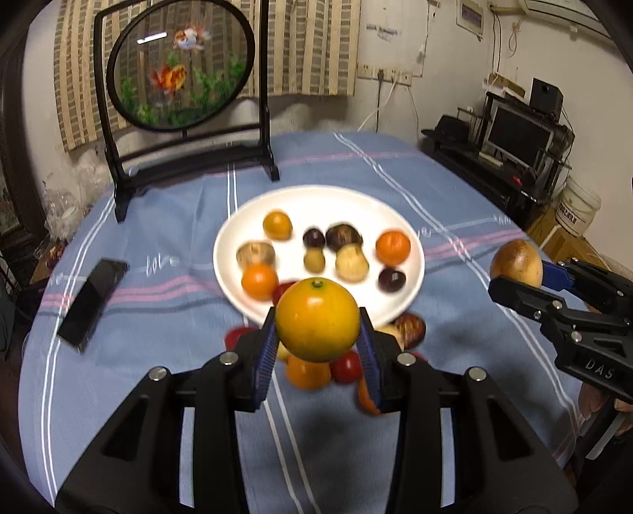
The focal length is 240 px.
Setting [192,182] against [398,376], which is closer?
[398,376]

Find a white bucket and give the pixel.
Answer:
(577, 206)

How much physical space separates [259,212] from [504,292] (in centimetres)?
31.2

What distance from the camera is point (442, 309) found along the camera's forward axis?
0.824 feet

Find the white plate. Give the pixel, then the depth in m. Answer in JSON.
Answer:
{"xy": [233, 237], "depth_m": 0.301}

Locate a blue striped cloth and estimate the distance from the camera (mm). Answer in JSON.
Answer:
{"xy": [454, 206], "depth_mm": 409}

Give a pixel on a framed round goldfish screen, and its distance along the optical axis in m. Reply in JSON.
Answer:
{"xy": [181, 63], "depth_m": 0.297}

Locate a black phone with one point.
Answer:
[93,299]

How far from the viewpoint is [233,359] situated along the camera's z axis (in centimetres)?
7.5

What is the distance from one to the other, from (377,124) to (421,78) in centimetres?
41.5

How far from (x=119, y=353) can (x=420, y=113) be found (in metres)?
1.57

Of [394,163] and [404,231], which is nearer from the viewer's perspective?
[404,231]

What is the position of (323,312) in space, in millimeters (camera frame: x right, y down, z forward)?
(3, 24, 90)

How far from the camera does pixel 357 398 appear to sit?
0.18 m

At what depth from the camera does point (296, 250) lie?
0.31 meters

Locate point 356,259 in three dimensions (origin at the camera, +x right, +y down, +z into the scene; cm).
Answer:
(4.3, 1.0, 26.0)

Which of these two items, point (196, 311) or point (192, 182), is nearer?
point (196, 311)

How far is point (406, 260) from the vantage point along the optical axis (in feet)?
0.95

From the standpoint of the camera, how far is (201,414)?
1.92 inches

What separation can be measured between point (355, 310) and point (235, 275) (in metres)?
0.20

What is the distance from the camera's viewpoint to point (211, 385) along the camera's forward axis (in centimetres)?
6.1

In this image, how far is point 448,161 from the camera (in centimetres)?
107.5

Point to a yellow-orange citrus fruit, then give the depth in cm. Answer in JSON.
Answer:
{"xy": [318, 318], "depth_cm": 8.9}
